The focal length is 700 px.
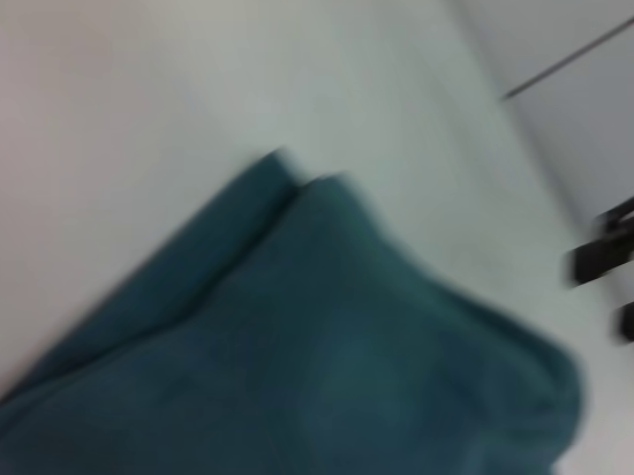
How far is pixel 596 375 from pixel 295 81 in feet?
1.235

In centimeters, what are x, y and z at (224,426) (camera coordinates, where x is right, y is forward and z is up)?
(-3.0, 23.1, -6.2)

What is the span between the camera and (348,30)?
0.534m

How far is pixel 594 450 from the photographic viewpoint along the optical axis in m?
0.532

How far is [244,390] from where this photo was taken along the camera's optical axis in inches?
9.56

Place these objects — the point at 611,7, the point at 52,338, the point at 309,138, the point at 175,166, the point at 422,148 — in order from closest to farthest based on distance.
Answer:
1. the point at 52,338
2. the point at 175,166
3. the point at 309,138
4. the point at 422,148
5. the point at 611,7

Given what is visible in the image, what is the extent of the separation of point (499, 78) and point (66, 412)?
0.692 m

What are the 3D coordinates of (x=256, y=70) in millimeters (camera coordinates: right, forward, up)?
(-35, 404, 95)

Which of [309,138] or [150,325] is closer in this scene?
[150,325]

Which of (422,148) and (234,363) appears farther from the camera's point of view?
(422,148)

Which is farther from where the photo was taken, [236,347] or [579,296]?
[579,296]

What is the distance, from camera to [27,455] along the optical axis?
0.643 ft

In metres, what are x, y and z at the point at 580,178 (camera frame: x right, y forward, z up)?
(0.287, 0.768, 0.065)

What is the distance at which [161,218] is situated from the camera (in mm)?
291

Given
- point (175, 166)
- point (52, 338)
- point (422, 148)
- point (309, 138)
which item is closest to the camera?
point (52, 338)

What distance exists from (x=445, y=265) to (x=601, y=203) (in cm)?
36.2

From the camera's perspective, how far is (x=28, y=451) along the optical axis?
0.197 meters

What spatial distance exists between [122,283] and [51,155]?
0.054 metres

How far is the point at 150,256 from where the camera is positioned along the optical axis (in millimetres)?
277

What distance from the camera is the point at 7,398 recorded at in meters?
0.211

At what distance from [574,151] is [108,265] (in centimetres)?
62.9

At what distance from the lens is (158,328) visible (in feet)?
0.848

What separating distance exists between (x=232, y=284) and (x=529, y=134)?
23.37 inches
